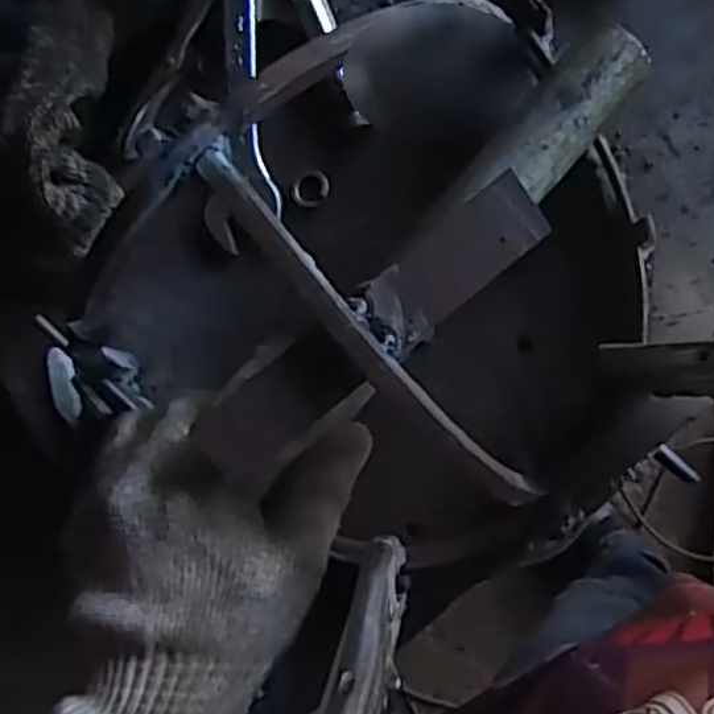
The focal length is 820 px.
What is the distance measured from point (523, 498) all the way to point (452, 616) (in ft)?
3.06

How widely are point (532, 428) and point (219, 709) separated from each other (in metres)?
0.17

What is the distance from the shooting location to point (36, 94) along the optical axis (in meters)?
0.34

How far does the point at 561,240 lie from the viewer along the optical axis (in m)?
0.36

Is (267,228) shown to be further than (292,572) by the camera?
No

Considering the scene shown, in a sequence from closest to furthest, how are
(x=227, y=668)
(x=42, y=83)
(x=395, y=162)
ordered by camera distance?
(x=227, y=668) → (x=42, y=83) → (x=395, y=162)

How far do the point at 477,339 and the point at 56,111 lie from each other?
0.21 metres

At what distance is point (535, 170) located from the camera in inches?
12.54

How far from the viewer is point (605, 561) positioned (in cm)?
103.7

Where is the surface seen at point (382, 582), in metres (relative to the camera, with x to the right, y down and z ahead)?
(0.010, 0.084, 0.312)

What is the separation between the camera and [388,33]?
29.1 cm

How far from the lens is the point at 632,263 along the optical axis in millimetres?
342

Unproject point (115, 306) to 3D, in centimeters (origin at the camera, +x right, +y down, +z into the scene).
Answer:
(-12.1, -2.6, 42.4)

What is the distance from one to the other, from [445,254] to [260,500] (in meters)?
0.13

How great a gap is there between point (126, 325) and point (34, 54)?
5.27 inches

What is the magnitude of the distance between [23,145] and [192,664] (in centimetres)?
21.7

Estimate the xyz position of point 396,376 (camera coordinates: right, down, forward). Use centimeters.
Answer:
(1.3, 0.7, 27.7)

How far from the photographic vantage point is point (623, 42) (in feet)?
1.01

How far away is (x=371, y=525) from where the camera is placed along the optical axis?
374 mm

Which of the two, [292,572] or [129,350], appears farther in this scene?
[129,350]

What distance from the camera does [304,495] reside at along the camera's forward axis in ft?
1.11

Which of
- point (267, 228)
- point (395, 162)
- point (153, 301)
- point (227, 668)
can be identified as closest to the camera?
point (267, 228)

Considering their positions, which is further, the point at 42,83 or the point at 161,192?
the point at 42,83
